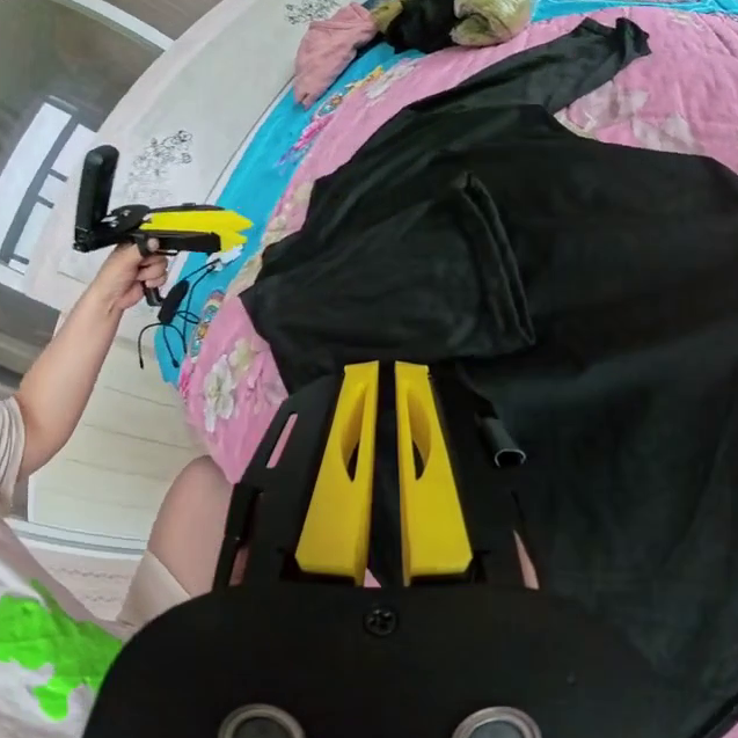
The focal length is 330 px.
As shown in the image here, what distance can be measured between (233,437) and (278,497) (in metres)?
0.420

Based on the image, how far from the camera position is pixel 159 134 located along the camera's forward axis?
779 millimetres

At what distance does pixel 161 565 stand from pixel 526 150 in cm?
73.1

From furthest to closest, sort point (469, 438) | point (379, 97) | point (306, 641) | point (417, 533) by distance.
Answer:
point (379, 97) > point (469, 438) > point (417, 533) > point (306, 641)

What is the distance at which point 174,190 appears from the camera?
0.877 meters

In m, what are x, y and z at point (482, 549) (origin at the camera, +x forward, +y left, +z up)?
(0.059, -0.023, -0.038)

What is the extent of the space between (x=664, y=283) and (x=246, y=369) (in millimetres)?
486

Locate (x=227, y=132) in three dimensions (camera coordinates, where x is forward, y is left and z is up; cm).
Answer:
(90.9, 50.6, 83.1)

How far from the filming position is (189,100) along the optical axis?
0.789 m

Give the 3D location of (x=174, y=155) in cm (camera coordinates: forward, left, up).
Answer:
(83.5, 65.5, 70.7)

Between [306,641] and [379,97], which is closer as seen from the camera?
[306,641]

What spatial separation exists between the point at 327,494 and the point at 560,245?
0.810 feet

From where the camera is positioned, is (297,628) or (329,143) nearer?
(297,628)

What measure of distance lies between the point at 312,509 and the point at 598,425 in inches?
7.23

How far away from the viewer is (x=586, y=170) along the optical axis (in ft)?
0.687

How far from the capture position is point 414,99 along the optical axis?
43.3cm

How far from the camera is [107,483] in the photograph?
109.8 cm

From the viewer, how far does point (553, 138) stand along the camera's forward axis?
0.764 feet

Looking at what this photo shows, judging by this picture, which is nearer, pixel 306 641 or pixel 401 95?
pixel 306 641

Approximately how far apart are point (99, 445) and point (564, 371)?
156.1cm

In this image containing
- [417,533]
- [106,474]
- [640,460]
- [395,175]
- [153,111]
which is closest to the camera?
[417,533]

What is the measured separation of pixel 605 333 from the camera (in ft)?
0.591

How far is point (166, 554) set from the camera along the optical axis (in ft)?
1.378
